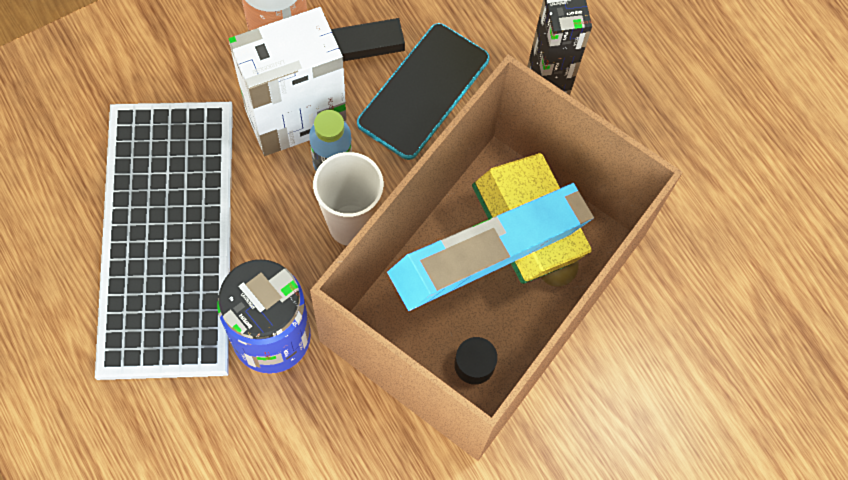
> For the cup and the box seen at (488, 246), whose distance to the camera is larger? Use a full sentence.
In terms of distance to the camera, between the cup and the box seen at (488, 246) the larger belongs to the cup.
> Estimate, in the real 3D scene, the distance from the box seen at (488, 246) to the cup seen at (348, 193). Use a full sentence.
The box seen at (488, 246) and the cup seen at (348, 193) are 23.0 cm apart.
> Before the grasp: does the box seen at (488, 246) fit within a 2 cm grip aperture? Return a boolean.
False
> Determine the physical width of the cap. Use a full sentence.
In reality, the cap is 3.9 cm wide.
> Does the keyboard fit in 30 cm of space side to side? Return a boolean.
True
